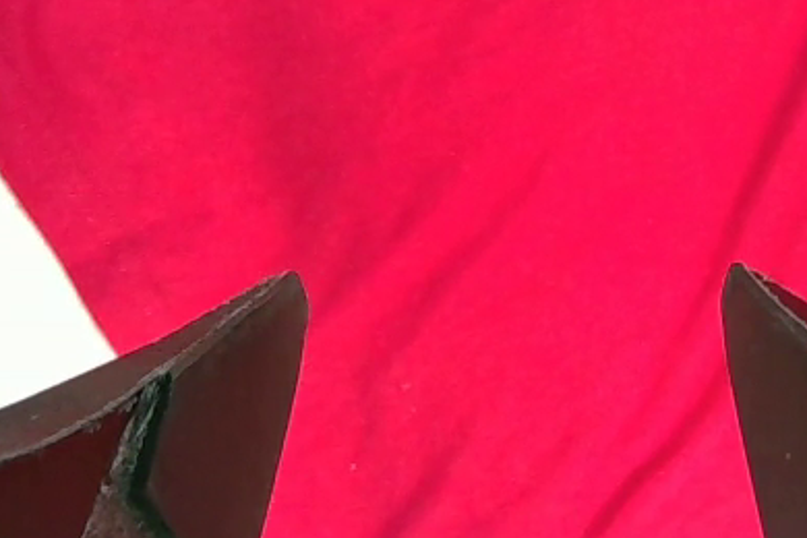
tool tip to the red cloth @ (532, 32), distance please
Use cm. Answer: The gap is 17.1 centimeters.
